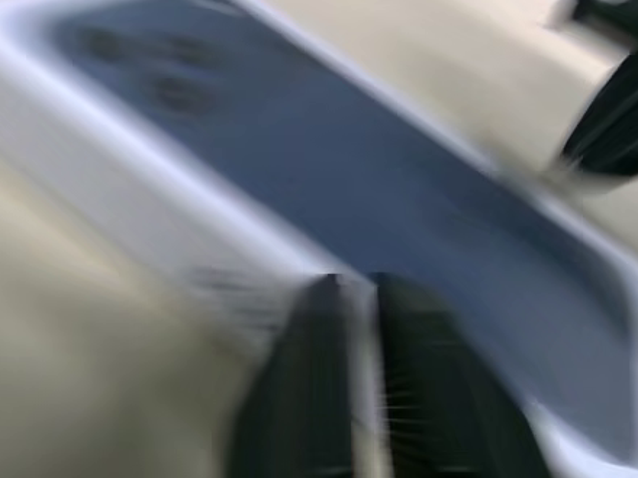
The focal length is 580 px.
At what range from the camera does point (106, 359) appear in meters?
0.104

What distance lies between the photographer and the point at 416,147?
16.1cm

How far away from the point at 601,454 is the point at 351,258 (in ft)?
0.195

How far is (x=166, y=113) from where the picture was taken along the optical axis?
117 millimetres

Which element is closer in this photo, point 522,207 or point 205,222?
point 205,222

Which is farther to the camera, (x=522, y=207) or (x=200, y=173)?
(x=522, y=207)

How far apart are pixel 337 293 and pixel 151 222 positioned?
4.3 cm

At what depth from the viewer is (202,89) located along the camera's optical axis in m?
0.128

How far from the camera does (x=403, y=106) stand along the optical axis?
0.175 metres

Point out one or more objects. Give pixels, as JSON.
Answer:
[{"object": "lid", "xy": [347, 167]}]

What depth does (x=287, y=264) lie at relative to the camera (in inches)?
4.01

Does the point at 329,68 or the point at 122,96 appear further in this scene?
the point at 329,68

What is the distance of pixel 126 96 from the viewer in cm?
11.5

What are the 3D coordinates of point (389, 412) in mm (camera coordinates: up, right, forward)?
(-22, 9, 73)

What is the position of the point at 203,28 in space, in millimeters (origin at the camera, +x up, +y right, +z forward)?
(57, -31, 153)

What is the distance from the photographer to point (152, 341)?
10.8 cm

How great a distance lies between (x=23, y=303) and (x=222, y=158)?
4.7 cm

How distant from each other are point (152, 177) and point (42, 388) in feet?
0.141
